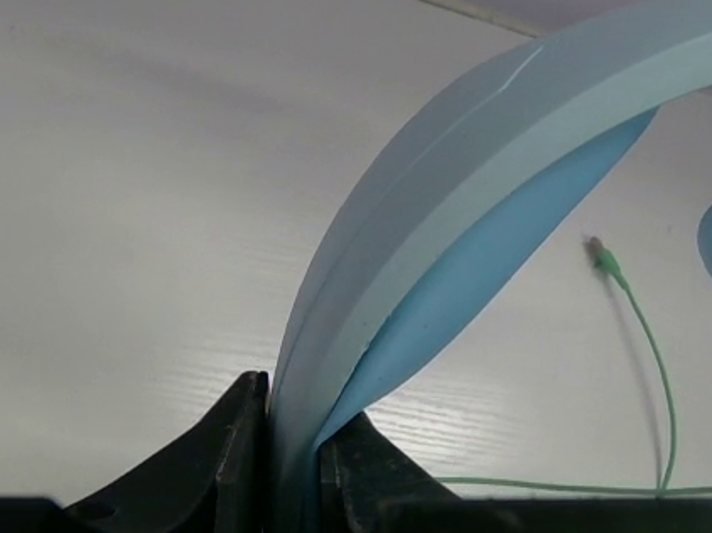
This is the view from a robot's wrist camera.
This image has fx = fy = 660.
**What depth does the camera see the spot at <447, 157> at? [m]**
That's 0.099 metres.

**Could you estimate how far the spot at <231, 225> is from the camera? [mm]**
That's 397 millimetres.

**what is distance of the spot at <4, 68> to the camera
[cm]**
Depth: 38.2 centimetres.

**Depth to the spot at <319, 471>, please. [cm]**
The camera is 9.4 centimetres from the spot at <319, 471>.

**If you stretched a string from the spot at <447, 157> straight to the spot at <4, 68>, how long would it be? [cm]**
About 37.2 centimetres, straight-line.

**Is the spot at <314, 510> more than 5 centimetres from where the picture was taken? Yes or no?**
yes

